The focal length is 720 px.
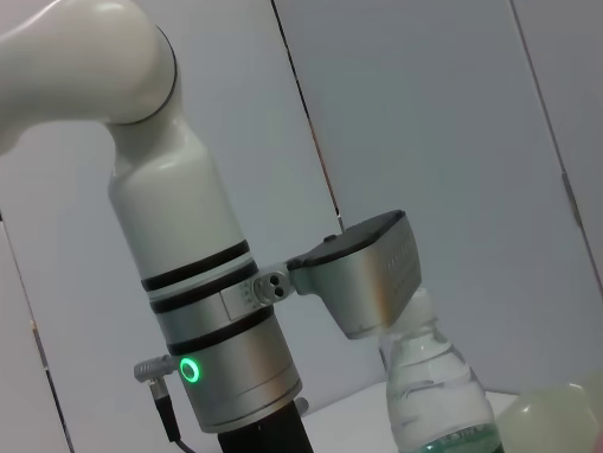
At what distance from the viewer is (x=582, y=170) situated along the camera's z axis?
0.599 metres

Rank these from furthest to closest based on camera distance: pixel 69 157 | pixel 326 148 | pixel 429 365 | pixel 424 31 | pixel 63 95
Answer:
pixel 326 148 > pixel 69 157 > pixel 424 31 > pixel 429 365 > pixel 63 95

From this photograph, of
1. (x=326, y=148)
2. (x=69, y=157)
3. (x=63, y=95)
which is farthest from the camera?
(x=326, y=148)

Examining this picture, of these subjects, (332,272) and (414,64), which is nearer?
(332,272)

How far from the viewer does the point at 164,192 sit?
37.4cm

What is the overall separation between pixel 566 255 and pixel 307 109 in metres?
0.443

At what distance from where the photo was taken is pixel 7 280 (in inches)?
31.91

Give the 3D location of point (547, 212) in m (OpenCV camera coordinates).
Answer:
(0.222, -0.012, 0.646)

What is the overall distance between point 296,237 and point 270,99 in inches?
7.46

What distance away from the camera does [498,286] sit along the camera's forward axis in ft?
2.413

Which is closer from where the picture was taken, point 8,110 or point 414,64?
point 8,110

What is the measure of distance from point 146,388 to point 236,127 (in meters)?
0.343

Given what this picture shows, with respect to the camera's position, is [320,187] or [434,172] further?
[320,187]

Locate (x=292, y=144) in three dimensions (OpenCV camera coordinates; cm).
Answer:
(-1.3, -11.1, 96.4)

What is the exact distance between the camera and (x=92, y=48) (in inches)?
13.58

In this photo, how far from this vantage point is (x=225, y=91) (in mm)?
933

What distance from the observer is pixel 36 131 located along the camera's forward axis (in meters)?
0.835

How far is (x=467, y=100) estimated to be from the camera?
69.4cm

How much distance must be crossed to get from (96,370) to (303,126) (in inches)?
16.05

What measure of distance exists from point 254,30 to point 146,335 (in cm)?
42.1

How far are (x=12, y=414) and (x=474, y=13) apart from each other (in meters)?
0.636

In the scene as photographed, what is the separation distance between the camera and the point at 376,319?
1.234 ft

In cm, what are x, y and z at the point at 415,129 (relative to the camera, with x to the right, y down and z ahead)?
(12.4, -10.6, 77.9)
